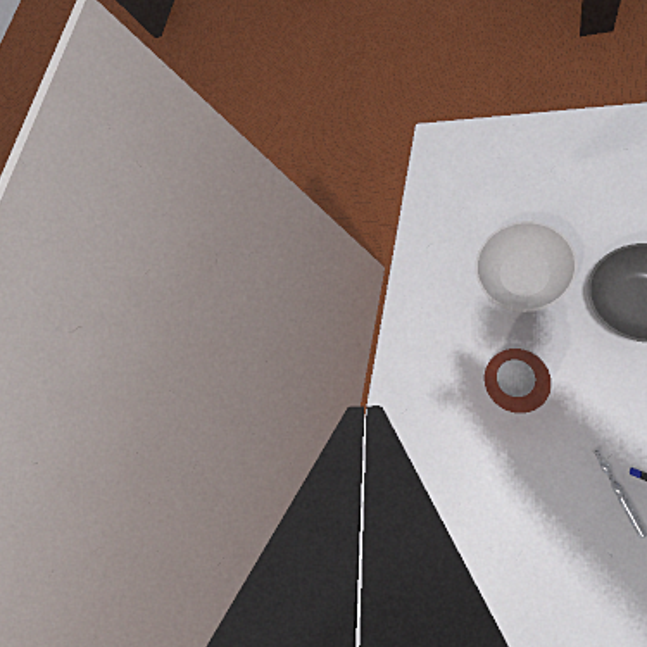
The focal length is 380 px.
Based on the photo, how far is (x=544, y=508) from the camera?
0.372m

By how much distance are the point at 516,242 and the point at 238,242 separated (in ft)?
1.639

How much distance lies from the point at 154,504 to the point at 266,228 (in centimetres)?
51.1

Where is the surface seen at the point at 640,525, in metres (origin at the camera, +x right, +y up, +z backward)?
(0.291, -0.182, -0.326)

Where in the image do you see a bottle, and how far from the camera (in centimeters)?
(518, 380), 29.7 centimeters

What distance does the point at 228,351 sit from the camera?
74.9 centimetres

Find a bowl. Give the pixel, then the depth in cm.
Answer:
[527, 266], 41.0 cm

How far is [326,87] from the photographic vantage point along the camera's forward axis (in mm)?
1661

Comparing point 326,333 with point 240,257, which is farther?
point 326,333

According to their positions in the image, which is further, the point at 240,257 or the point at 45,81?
the point at 240,257

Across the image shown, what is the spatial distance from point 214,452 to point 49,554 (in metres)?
0.256

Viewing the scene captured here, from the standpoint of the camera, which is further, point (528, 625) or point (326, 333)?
point (326, 333)

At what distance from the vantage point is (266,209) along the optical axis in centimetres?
77.7

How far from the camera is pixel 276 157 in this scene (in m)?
1.722

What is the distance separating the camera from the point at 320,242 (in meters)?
0.964

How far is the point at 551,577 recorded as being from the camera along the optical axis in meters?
0.362

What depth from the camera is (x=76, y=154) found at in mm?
484

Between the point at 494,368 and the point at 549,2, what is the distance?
1.696 metres

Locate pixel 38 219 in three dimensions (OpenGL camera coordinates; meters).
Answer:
(-0.314, 0.123, -0.466)
